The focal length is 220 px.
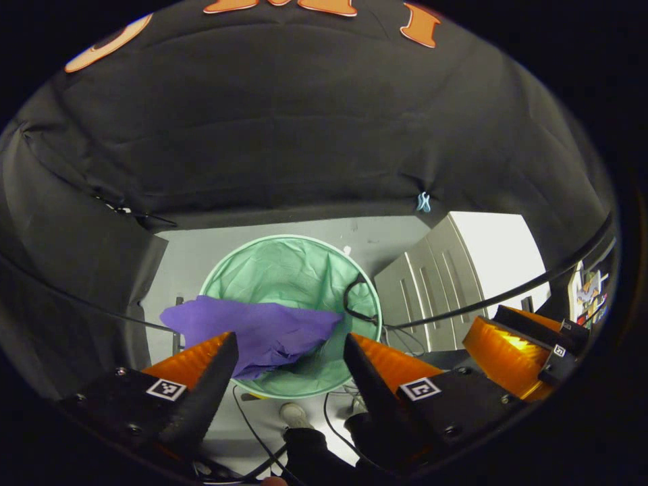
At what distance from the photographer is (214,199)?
846mm

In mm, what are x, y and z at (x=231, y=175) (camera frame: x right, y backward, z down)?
(-353, -745, -304)

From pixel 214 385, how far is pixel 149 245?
1043 millimetres

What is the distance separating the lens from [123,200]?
619 millimetres

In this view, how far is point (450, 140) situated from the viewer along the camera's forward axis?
68.4 cm

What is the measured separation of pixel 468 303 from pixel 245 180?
89.9cm

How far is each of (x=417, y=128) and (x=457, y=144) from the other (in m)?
0.241

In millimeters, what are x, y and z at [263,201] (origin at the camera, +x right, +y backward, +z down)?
(-273, -945, -218)

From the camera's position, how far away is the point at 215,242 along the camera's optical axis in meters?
0.961

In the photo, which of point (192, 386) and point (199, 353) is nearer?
point (192, 386)

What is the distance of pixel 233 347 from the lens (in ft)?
0.485

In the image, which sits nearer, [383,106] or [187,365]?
[187,365]

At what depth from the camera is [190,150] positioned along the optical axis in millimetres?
572

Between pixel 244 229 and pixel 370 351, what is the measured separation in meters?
1.005

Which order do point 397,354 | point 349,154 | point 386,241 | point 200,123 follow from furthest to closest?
1. point 386,241
2. point 349,154
3. point 200,123
4. point 397,354

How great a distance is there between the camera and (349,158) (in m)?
0.777

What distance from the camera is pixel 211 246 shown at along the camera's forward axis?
37.25 inches

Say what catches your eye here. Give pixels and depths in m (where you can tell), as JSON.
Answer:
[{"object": "black cable", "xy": [527, 285]}, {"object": "white cabinet", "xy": [455, 270], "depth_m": 0.511}, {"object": "purple garment", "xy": [259, 327]}, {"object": "shoe", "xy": [293, 415]}, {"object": "round green mesh laundry hamper", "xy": [293, 273]}]
